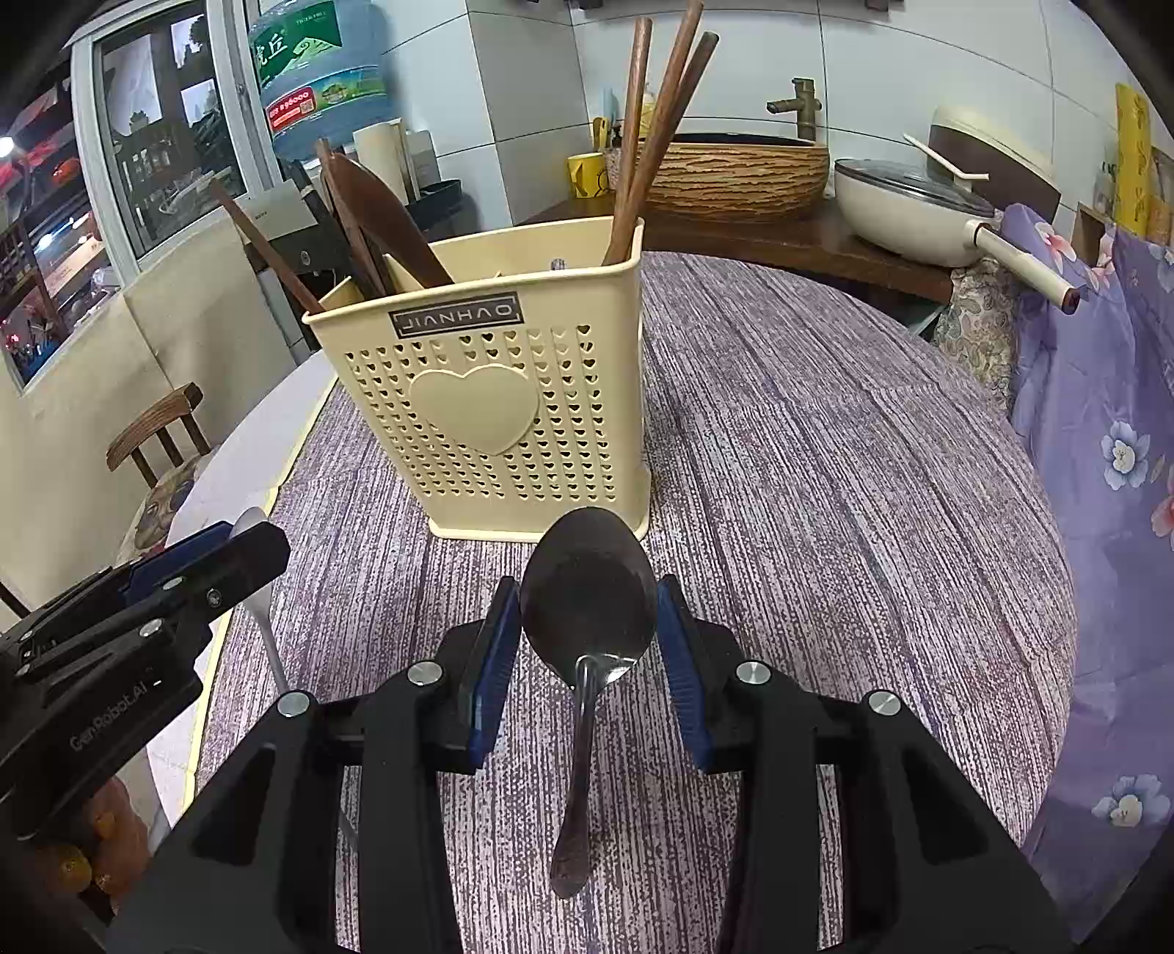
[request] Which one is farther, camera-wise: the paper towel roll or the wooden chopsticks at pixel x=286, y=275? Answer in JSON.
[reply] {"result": "paper towel roll"}
